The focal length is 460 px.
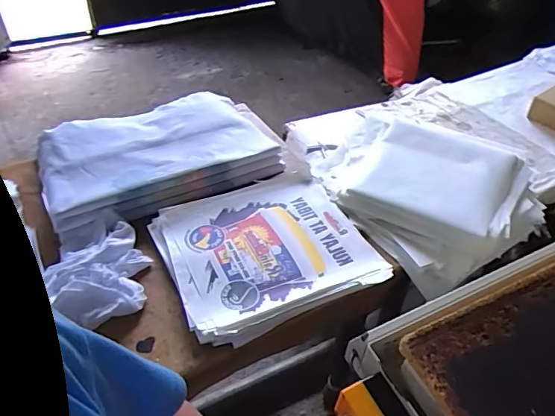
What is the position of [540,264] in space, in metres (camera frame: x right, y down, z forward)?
(0.420, 0.090, 0.729)

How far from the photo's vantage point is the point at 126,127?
48.20 inches

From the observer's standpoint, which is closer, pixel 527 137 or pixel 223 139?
pixel 223 139

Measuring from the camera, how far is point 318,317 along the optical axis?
35.51 inches

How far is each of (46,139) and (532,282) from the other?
3.634 ft

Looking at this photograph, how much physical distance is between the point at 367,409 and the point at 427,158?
72.2 centimetres

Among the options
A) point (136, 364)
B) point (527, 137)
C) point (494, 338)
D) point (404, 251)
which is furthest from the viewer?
point (527, 137)

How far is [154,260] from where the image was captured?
0.953m

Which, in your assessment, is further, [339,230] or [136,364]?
[339,230]

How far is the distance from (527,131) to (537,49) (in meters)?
0.629

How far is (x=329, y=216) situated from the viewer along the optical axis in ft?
3.423

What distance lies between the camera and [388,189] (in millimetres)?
1066

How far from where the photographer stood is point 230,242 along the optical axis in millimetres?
968

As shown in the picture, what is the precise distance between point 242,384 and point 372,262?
32.06 inches

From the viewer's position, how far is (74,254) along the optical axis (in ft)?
3.045

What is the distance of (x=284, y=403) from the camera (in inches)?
58.64

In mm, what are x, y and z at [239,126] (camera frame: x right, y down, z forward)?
(-104, -221, 1233)

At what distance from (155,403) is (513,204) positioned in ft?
3.117

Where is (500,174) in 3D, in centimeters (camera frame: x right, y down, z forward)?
(54.3, -8.1, 111.1)

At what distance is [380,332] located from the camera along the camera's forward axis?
669 mm

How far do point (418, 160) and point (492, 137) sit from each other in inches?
16.28

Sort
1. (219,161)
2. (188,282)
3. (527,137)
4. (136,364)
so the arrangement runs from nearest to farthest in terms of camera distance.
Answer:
(136,364) < (188,282) < (219,161) < (527,137)

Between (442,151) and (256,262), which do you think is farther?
(442,151)
